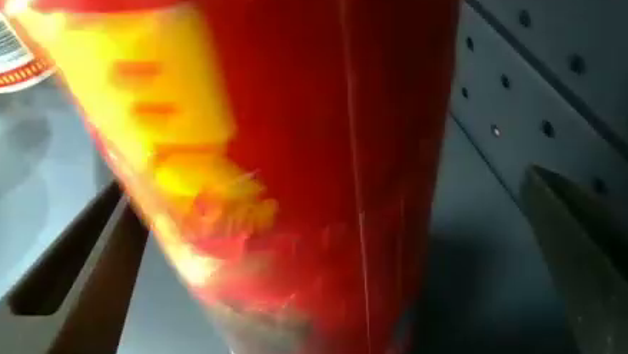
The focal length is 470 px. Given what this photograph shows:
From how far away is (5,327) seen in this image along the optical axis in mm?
72

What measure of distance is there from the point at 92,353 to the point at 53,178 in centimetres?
17.7

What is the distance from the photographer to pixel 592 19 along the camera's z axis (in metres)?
0.117

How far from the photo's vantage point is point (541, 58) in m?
0.140

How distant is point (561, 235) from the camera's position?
101mm

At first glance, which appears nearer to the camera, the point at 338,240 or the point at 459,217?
the point at 338,240

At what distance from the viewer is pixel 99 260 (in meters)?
0.086

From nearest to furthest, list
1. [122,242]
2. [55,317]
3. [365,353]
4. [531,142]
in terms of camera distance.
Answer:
1. [55,317]
2. [122,242]
3. [365,353]
4. [531,142]

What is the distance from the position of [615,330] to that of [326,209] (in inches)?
2.29

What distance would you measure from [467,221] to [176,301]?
0.122 m

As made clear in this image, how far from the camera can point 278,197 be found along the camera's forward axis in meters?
0.068

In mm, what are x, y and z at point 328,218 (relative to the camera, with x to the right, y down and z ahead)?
(2, 7, 74)

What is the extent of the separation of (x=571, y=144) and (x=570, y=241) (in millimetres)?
57

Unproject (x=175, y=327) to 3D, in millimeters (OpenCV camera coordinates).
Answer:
(-54, 58, 179)

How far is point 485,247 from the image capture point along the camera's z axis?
183 millimetres

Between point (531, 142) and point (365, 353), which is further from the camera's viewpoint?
point (531, 142)

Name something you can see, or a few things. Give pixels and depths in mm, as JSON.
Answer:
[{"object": "can", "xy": [301, 148], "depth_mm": 62}]

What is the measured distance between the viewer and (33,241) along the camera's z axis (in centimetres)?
21.0
